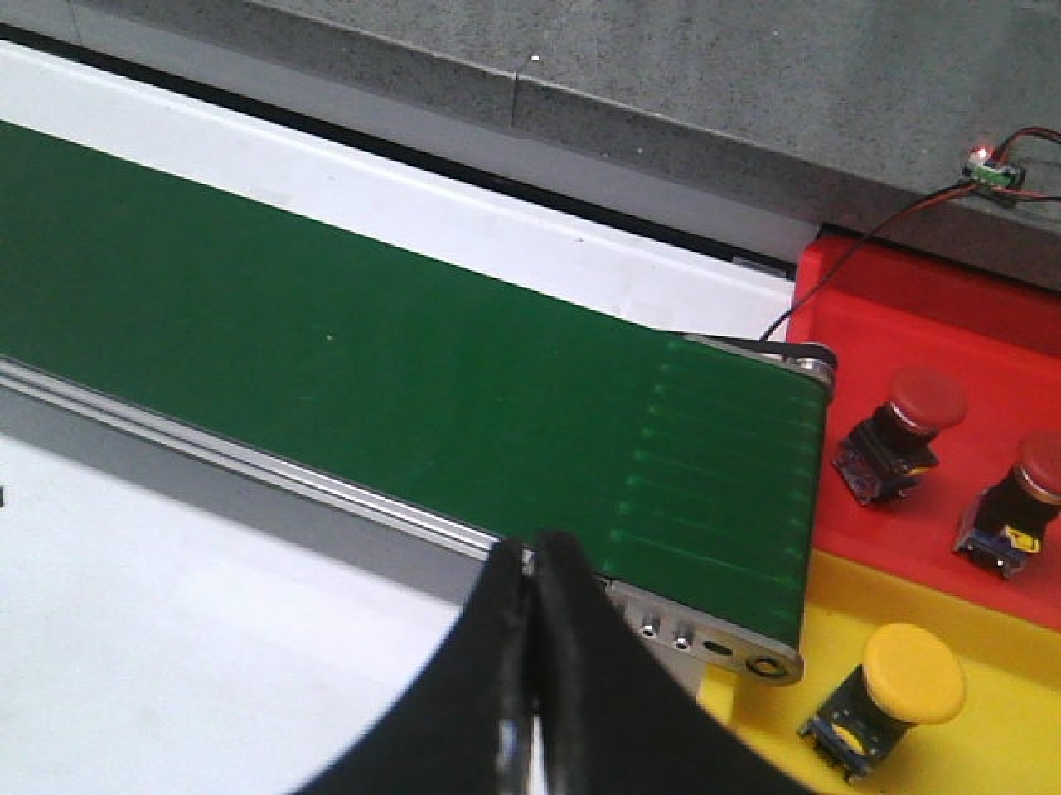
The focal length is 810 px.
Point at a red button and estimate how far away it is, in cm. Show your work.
Location: (925, 396)
Edge pixels: (889, 398), (964, 398)
Apparent size = 964 − 889 = 75 px
Physical size ≈ 3.7 cm
Depth = focal length × physical size ÷ apparent size = 810 × 3.7 ÷ 75 = 40.0 cm
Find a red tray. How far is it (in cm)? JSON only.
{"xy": [892, 310], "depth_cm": 55.9}
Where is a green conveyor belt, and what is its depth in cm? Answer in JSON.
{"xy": [503, 406], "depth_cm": 38.2}
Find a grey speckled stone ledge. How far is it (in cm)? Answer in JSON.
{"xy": [753, 123], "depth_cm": 52.5}
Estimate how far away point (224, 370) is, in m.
0.378
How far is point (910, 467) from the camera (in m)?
0.420
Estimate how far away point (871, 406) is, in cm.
50.0
